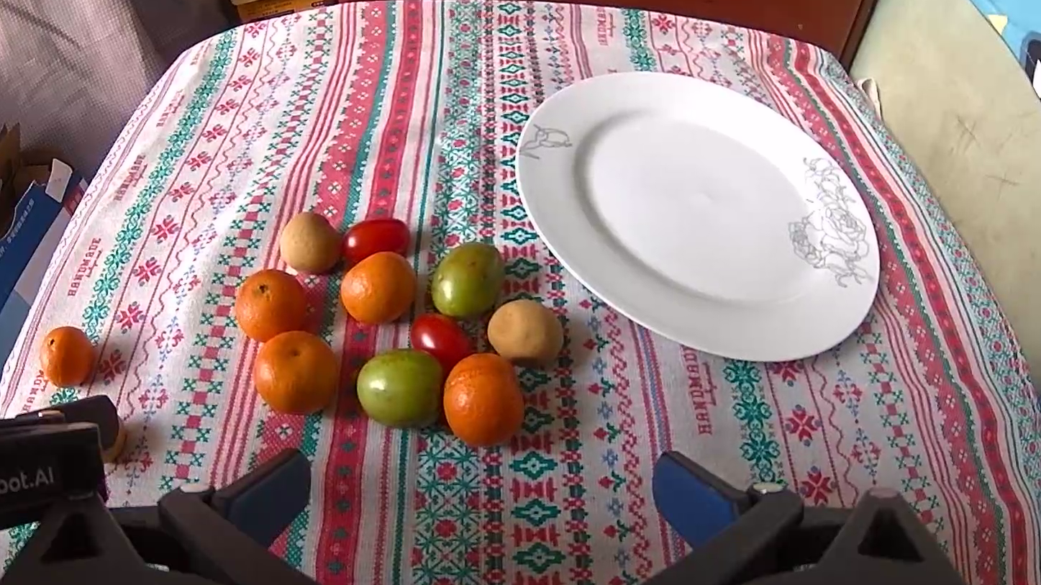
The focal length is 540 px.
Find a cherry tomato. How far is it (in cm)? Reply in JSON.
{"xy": [370, 236], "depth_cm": 23.2}
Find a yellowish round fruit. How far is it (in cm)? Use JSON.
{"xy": [526, 334], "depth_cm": 19.8}
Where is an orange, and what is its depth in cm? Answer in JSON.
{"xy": [294, 369], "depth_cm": 18.8}
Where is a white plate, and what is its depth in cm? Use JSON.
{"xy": [682, 201], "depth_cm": 25.8}
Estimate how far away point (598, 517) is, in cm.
18.0
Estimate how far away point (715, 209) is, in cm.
25.6
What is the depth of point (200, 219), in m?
0.260
